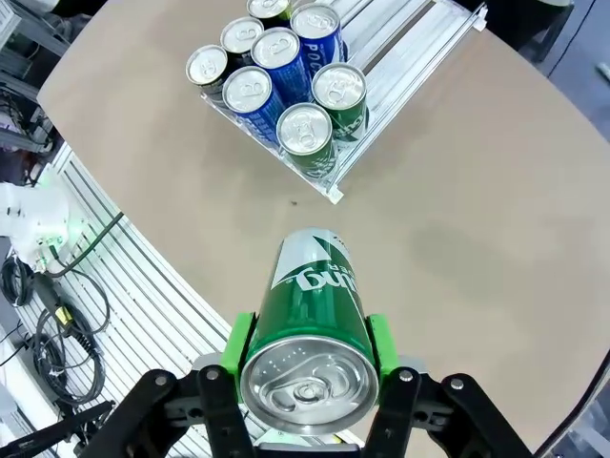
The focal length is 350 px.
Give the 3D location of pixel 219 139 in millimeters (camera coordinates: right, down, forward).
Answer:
(-122, -139, 471)

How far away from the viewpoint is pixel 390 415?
0.085 metres

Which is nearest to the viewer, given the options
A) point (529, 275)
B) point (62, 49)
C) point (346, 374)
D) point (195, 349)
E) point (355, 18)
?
point (346, 374)

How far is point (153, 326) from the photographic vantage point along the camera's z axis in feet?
2.060

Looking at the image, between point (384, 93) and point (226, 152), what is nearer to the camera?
point (384, 93)

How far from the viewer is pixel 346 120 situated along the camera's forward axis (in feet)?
1.074

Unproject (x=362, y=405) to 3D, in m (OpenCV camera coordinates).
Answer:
(0.021, 0.060, 0.111)

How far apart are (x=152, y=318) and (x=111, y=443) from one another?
0.623 metres

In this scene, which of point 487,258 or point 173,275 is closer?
point 487,258

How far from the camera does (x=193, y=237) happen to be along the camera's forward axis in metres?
0.474

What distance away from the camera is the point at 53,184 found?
0.664 meters

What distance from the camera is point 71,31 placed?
159.8 centimetres

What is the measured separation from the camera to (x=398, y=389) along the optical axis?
0.095 metres

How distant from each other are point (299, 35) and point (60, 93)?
550 mm

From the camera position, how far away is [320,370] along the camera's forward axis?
10.7 centimetres

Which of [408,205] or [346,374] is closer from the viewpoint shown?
[346,374]

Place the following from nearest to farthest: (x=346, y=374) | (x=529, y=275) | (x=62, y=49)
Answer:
1. (x=346, y=374)
2. (x=529, y=275)
3. (x=62, y=49)

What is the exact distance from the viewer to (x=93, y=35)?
1.735 ft

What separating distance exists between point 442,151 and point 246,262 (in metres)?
0.302

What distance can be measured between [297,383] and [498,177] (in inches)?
16.38

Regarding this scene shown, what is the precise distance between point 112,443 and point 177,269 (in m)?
0.425

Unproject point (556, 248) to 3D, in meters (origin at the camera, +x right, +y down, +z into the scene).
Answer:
(0.350, 0.017, 0.389)

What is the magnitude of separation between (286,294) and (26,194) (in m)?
0.720
